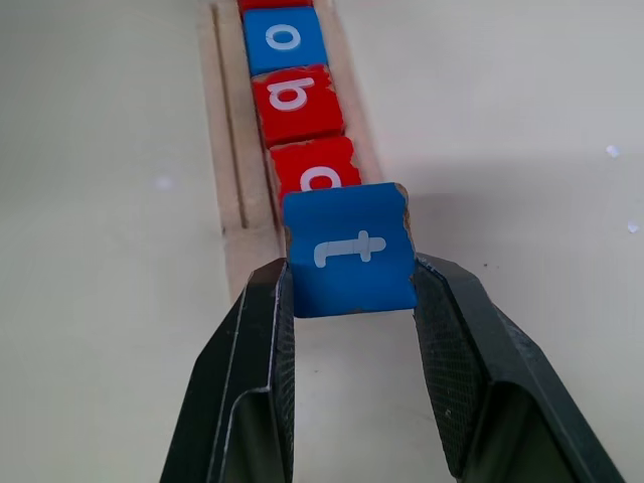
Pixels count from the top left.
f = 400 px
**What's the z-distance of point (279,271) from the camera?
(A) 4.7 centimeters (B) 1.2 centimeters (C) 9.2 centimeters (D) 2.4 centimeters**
(C) 9.2 centimeters

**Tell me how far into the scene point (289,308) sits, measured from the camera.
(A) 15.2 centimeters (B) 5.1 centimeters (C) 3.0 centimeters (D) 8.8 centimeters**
(D) 8.8 centimeters

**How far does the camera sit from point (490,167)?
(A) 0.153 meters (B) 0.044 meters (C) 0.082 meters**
(A) 0.153 meters

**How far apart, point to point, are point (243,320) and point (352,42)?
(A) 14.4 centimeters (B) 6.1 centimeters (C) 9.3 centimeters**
(A) 14.4 centimeters

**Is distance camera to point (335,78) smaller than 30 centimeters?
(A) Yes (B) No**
(A) Yes

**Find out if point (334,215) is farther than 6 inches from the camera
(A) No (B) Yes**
(A) No

